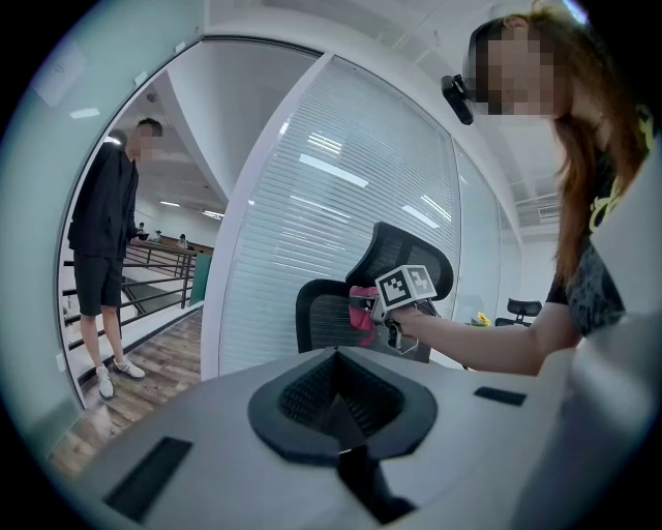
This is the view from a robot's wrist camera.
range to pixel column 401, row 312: 10.9 in.
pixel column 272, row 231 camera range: 16.7 in.
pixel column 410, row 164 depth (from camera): 27.0 in.
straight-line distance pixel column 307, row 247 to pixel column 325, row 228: 3.5 in.
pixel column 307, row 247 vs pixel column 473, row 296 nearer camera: Pixel column 307, row 247.
